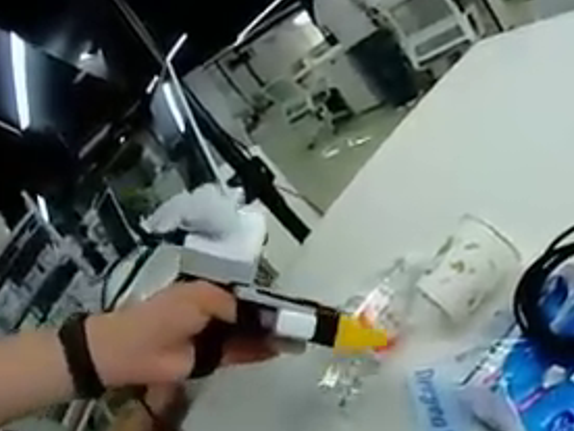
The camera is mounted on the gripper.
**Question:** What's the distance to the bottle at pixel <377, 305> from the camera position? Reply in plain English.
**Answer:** Looks like 15.7in.

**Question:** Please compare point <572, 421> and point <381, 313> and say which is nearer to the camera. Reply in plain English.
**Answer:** Point <572, 421> is nearer.

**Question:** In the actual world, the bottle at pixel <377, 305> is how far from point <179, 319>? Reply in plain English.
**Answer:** Estimated: 7.2in.

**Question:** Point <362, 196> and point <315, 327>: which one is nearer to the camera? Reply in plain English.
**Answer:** Point <315, 327>, it seems.

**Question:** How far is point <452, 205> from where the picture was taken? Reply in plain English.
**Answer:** The camera is 20.7in from point <452, 205>.

